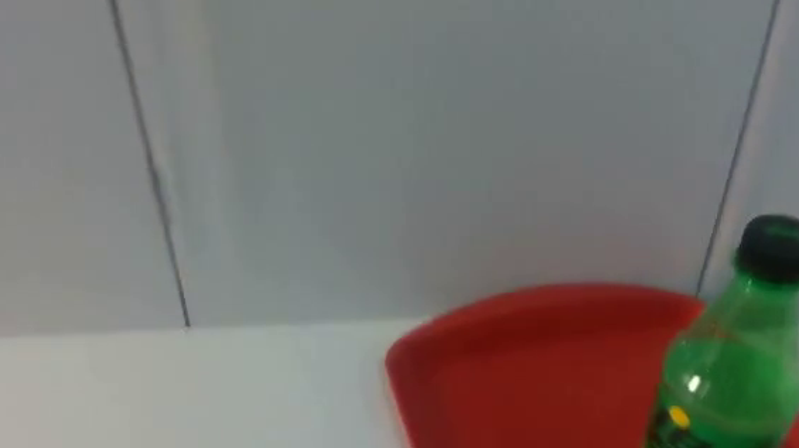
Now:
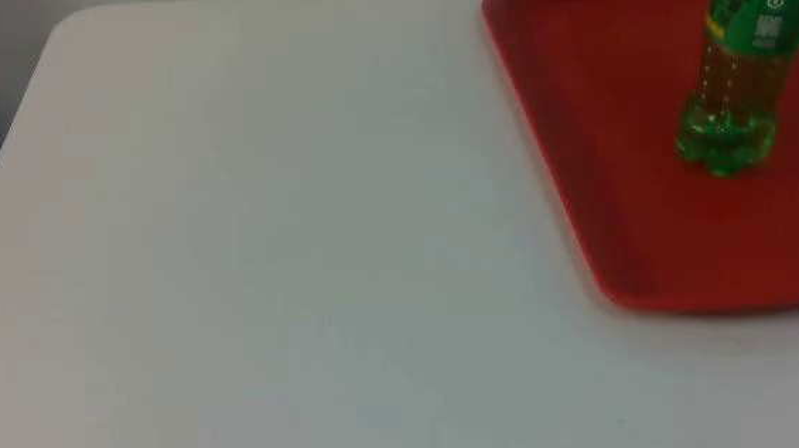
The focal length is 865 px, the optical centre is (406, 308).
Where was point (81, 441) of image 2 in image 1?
out of view
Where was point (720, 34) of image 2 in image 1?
out of view
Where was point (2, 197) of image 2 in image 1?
out of view
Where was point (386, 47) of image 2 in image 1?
[276, 407]
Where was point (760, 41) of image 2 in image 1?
out of view
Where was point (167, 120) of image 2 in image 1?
out of view
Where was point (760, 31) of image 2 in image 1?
out of view
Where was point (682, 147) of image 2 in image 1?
out of view
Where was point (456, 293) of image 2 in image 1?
out of view
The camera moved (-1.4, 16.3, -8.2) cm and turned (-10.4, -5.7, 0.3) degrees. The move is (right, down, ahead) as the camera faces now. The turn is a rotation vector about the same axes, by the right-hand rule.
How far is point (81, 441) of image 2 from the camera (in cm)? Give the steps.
In image 1: out of view, so can't triangulate
Depth by eye ≈ 46.1 cm
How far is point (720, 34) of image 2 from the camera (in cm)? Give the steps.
In image 1: out of view, so can't triangulate
Depth by eye ≈ 48.9 cm
